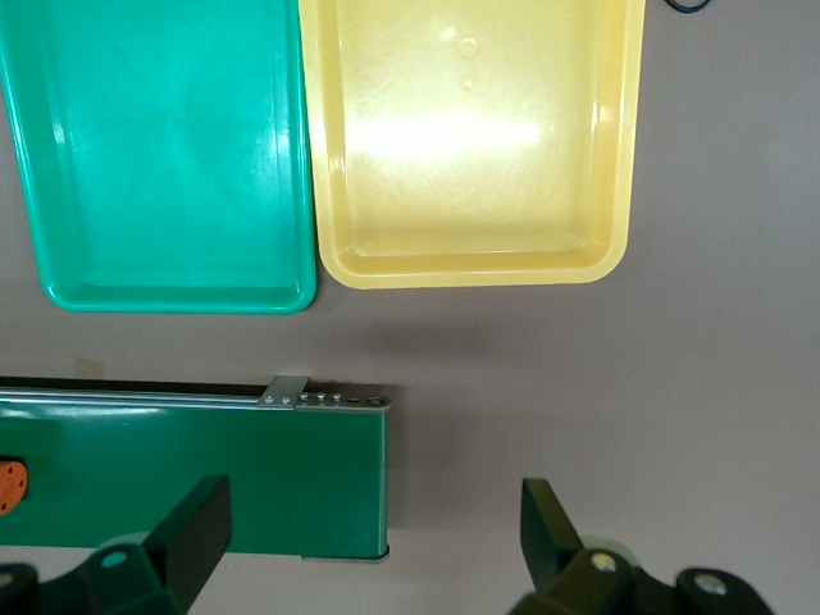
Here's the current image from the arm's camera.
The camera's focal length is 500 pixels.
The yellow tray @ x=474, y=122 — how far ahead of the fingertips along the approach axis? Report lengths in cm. 28.5 centimetres
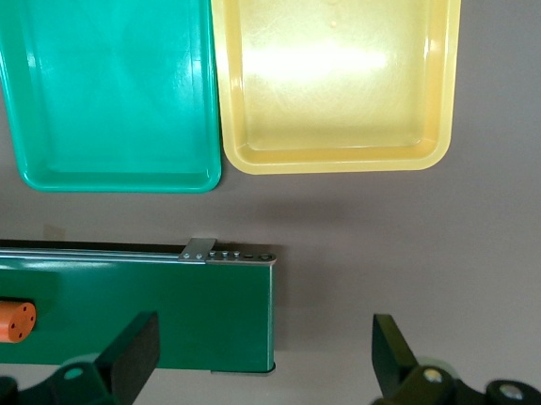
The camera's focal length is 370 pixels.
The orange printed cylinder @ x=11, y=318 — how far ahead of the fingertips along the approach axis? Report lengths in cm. 23.8 centimetres
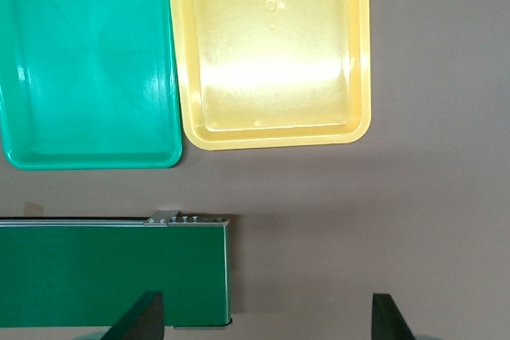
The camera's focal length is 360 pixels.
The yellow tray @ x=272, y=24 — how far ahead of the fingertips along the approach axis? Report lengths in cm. 36.8 centimetres
